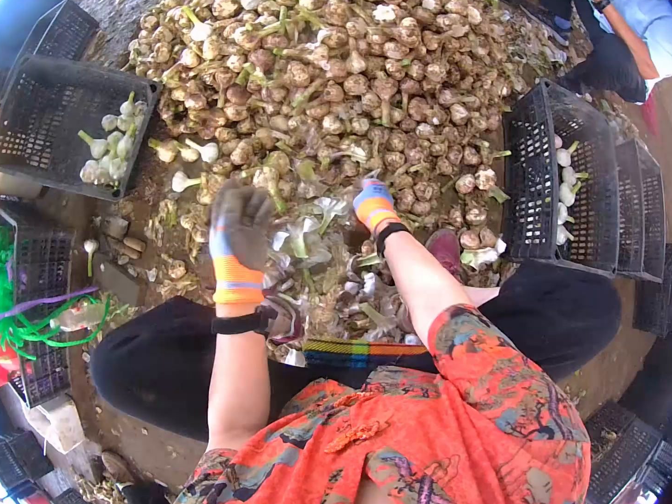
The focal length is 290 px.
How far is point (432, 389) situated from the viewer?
0.25 m

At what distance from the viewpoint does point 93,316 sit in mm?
579

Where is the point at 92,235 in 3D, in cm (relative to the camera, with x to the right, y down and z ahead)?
(-74.7, -4.5, 63.6)

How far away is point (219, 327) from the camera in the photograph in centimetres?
33.1

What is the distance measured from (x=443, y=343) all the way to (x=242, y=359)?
0.752 ft

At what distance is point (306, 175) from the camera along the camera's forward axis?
2.055 ft

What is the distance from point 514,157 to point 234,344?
781mm

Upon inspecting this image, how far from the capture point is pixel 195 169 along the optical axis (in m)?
0.66

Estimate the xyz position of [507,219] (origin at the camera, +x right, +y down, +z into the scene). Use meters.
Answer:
(0.468, -0.081, 0.664)

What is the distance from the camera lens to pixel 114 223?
0.65 metres

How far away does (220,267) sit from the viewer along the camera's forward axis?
325 mm

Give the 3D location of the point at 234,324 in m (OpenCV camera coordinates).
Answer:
(-0.124, 0.091, 0.330)

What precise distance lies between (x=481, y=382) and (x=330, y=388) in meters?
0.22

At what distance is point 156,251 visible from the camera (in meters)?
0.65

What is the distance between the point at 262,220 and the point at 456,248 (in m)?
0.46

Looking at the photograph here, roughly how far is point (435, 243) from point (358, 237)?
0.608 ft

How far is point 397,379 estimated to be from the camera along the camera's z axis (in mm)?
358
